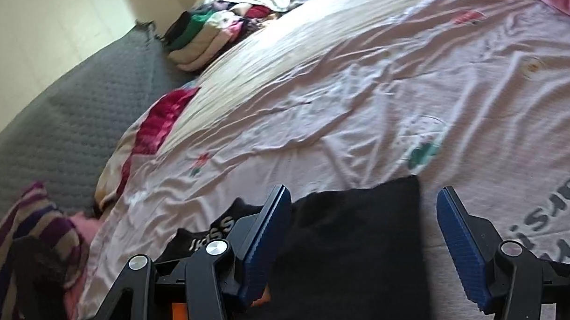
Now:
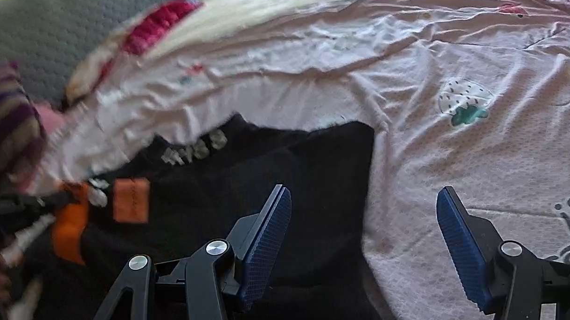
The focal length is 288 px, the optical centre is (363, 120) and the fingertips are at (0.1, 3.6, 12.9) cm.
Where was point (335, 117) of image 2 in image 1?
[315, 184]
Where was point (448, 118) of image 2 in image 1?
[404, 163]
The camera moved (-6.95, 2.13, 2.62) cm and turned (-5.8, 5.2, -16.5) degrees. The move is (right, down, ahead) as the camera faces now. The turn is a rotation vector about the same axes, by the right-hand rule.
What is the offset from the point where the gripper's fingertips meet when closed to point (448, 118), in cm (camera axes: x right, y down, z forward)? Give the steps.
Same point in image 1: (404, 163)
Lens distortion: small
Corrected for the turn = (404, 163) rotated by (5.8, -5.2, 16.5) degrees = (368, 140)
Shift in x = 368 - 448 = -80 px
Pixels from centre = 368 - 363 = 5 px
Depth = (focal length * move right - pixels from centre * move ahead) / shift = (288 * (-6.95) - 5 * 2.62) / (-80) = (-2001.6 - 13.1) / (-80) = -2014.7 / (-80) = 25.2 cm
Right of the camera ≈ 7.6 cm
Down from the camera ≈ -0.2 cm
From the fingertips = (right, down, depth) - fingertips = (7.6, -0.2, 25.2) - (0.1, 3.6, 12.9) = (7.5, -3.8, 12.3) cm
Between the fingers? no
